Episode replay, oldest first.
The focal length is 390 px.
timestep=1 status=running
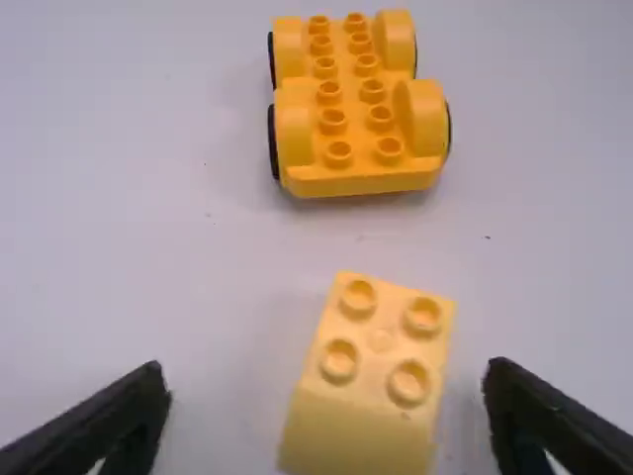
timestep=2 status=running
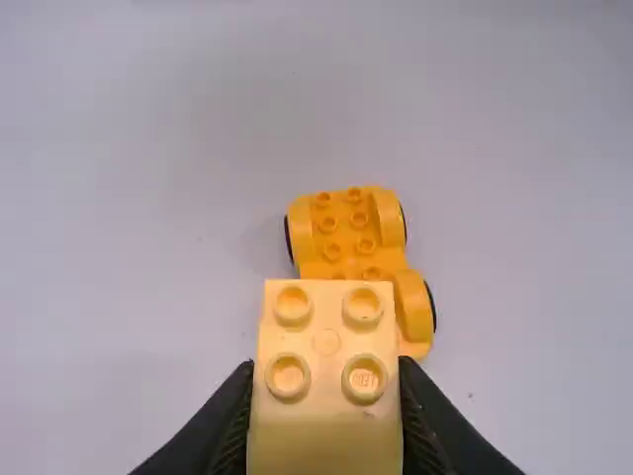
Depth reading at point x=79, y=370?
Roughly 184mm
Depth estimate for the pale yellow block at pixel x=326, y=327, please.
Roughly 90mm
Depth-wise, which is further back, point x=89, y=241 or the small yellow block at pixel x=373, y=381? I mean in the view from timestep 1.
Point x=89, y=241
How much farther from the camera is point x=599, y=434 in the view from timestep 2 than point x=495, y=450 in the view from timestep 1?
75mm
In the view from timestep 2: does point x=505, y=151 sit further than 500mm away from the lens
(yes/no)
No
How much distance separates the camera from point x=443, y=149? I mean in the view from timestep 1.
Roughly 125mm
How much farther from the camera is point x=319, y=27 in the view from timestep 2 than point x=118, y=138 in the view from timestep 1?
172mm
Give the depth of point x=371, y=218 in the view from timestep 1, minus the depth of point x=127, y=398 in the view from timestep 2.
-37mm
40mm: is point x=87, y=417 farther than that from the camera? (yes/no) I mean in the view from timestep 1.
Yes
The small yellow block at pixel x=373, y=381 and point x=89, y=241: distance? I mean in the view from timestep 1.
Roughly 112mm
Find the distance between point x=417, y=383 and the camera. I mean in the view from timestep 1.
Roughly 78mm
